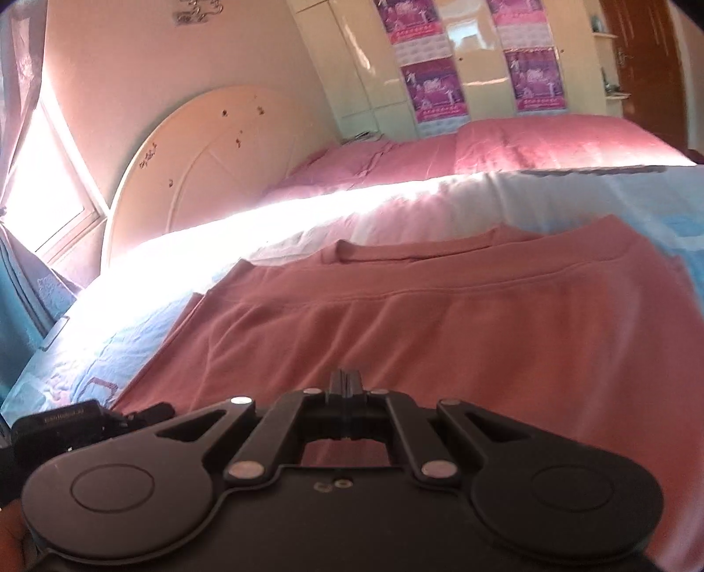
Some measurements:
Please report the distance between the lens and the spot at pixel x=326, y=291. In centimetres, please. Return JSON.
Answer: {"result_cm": 30.1}
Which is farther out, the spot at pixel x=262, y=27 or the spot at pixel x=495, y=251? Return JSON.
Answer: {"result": "spot at pixel x=262, y=27"}
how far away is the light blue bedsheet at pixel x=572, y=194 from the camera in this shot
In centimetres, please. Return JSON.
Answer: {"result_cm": 31.6}
